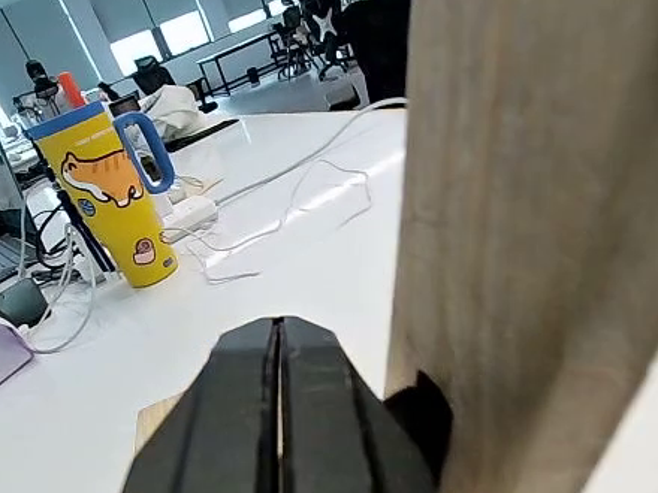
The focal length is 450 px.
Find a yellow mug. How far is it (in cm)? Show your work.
Location: (102, 177)
Opposite edges: (77, 110), (177, 264)
Apparent size = √((177 − 77)² + (264 − 110)²) = 184 px
Actual size ≈ 20.5 cm
Distance from the camera = focal length × actual size ÷ apparent size = 450 × 20.5 ÷ 184 = 50.1 cm
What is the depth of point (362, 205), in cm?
54.2
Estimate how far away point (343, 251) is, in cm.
46.0
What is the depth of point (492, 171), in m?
0.07
